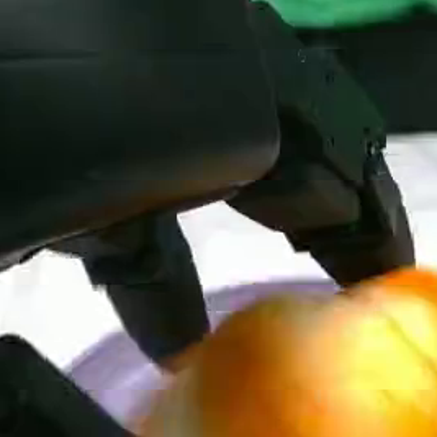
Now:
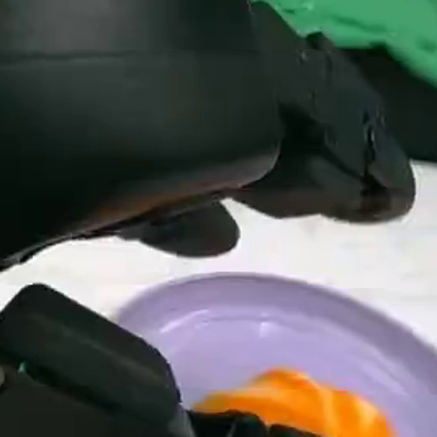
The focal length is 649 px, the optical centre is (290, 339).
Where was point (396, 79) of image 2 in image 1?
out of view
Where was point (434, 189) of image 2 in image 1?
out of view
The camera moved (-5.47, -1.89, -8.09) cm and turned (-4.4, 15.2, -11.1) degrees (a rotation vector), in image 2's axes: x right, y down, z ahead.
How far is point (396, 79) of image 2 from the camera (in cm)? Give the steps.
In image 1: out of view, so can't triangulate
Depth by eye ~ 54.6 cm
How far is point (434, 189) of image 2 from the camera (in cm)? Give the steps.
In image 1: out of view, so can't triangulate
Depth by eye ~ 57.8 cm
